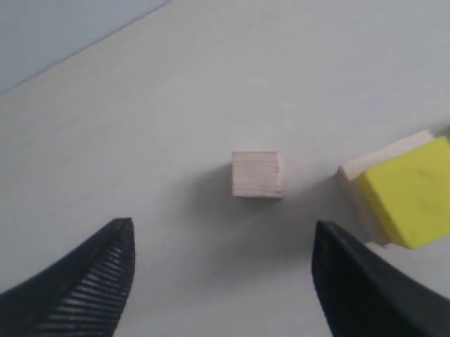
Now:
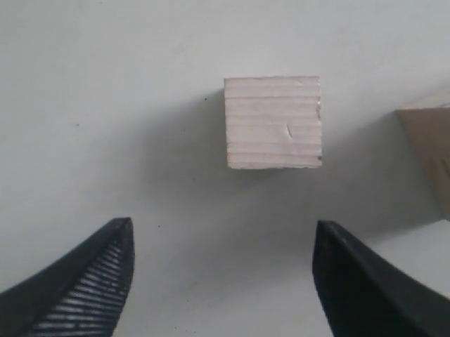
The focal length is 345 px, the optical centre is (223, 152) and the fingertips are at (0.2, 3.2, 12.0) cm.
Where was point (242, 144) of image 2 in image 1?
[240, 183]
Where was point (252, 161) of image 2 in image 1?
[245, 192]
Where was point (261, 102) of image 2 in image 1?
[250, 163]
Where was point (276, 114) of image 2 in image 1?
[257, 169]
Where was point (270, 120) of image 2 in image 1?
[254, 172]
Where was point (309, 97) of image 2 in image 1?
[273, 161]
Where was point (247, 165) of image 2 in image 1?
[242, 194]
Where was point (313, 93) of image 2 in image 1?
[275, 160]
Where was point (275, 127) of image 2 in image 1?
[257, 176]
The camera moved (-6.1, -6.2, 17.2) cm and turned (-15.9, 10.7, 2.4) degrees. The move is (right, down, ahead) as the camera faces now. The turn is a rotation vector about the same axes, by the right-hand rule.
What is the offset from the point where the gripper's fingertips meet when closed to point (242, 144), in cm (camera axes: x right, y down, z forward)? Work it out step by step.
In image 1: (240, 183)
Lens distortion: small
Corrected for the turn = (240, 183) rotated by (15.9, -10.7, -2.4) degrees = (174, 87)
Shift in x = 174 − 242 = -68 px
Pixels from centre = 174 − 223 = -49 px
Depth = (focal length × move right − pixels from centre × move ahead) / shift = (345 × (-6.1) − (-49) × 17.2) / (-68) = (-2104.5 − (-842.8)) / (-68) = -1261.7 / (-68) = 18.6 cm
Right of the camera = (x − centre x) × depth / focal length = (242 − 223) × 18.6 / 345 = 1.0 cm
Down from the camera = (y − centre y) × depth / focal length = (144 − 152) × 18.6 / 345 = -0.4 cm
From the fingertips = (right, down, depth) − fingertips = (1.0, -0.4, 18.6) − (0.2, 3.2, 12.0) = (0.8, -3.6, 6.6) cm
Between the fingers? no
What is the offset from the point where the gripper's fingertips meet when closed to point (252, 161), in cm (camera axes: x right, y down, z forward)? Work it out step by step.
In image 1: (245, 192)
Lens distortion: small
Corrected for the turn = (245, 192) rotated by (15.9, -10.7, -2.4) degrees = (179, 96)
Shift in x = 179 − 252 = -73 px
Pixels from centre = 179 − 223 = -44 px
Depth = (focal length × move right − pixels from centre × move ahead) / shift = (345 × (-6.1) − (-44) × 17.2) / (-73) = (-2104.5 − (-756.8)) / (-73) = -1347.7 / (-73) = 18.5 cm
Right of the camera = (x − centre x) × depth / focal length = (252 − 223) × 18.5 / 345 = 1.6 cm
Down from the camera = (y − centre y) × depth / focal length = (161 − 152) × 18.5 / 345 = 0.5 cm
From the fingertips = (right, down, depth) − fingertips = (1.6, 0.5, 18.5) − (0.2, 3.2, 12.0) = (1.4, -2.7, 6.5) cm
Between the fingers? no
